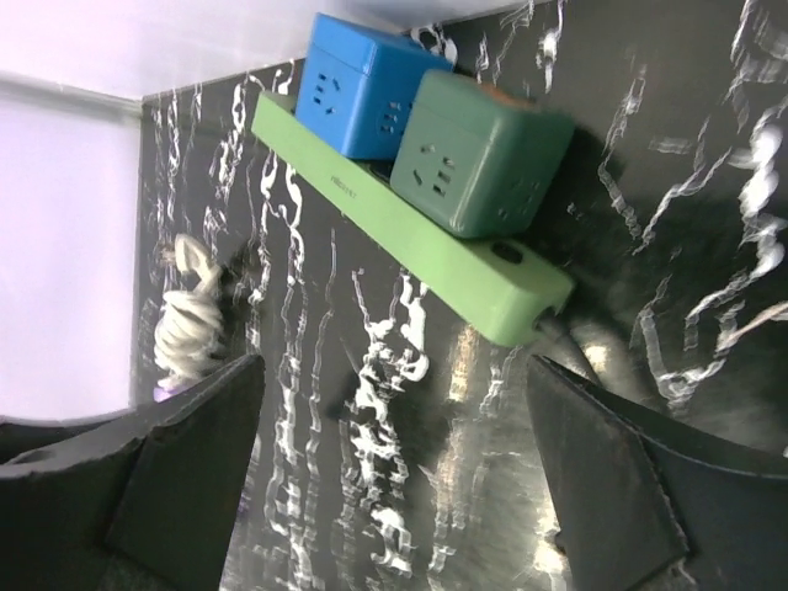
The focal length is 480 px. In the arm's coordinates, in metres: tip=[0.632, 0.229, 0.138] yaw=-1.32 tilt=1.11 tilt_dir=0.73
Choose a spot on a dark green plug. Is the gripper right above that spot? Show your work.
Dark green plug: pixel (480, 154)
Spot straight below the gripper: (564, 347)
Offset right in the picture ≈ -0.004 m
Offset up in the picture ≈ 0.082 m
Picture right, in the arm's axes = (cos(yaw), sin(yaw)) = (cos(-1.32), sin(-1.32)) = (0.248, -0.969)
Picture up, in the arm's axes = (-sin(yaw), cos(yaw)) = (0.969, 0.248)
Move = offset right × picture right + offset up × picture up = -0.004 × (0.248, -0.969) + 0.082 × (0.969, 0.248) = (0.078, 0.024) m
Goal = tip + move = (0.632, 0.229) + (0.078, 0.024) = (0.710, 0.253) m
Length of the move = √(0.078² + 0.024²) = 0.082 m
Lined up (within 0.02 m)? 0.082 ≥ 0.02, so no
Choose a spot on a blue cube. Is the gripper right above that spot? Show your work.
Blue cube: pixel (362, 73)
Spot straight below the gripper: (564, 347)
Offset right in the picture ≈ -0.068 m
Offset up in the picture ≈ 0.137 m
Picture right, in the arm's axes = (cos(yaw), sin(yaw)) = (cos(-1.32), sin(-1.32)) = (0.248, -0.969)
Picture up, in the arm's axes = (-sin(yaw), cos(yaw)) = (0.969, 0.248)
Move = offset right × picture right + offset up × picture up = -0.068 × (0.248, -0.969) + 0.137 × (0.969, 0.248) = (0.116, 0.100) m
Goal = tip + move = (0.632, 0.229) + (0.116, 0.100) = (0.748, 0.329) m
Length of the move = √(0.116² + 0.100²) = 0.153 m
Lined up (within 0.02 m)? 0.153 ≥ 0.02, so no
